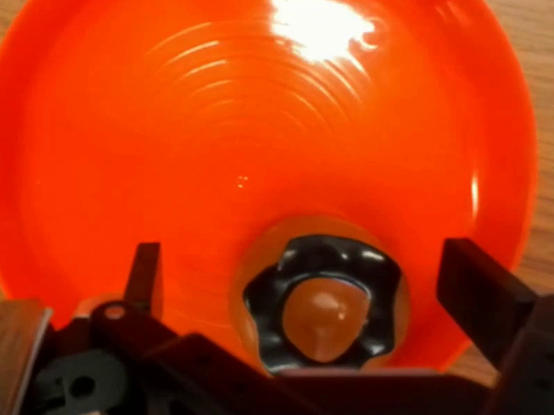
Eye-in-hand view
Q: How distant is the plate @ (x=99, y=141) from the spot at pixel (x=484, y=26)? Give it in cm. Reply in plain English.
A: Best guess: 13.5 centimeters.
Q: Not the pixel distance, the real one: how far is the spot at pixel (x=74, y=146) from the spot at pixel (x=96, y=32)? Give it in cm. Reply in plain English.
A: Just about 4.1 centimeters.
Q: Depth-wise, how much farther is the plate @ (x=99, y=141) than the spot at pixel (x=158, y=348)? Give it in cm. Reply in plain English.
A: Around 8.7 centimeters deeper.
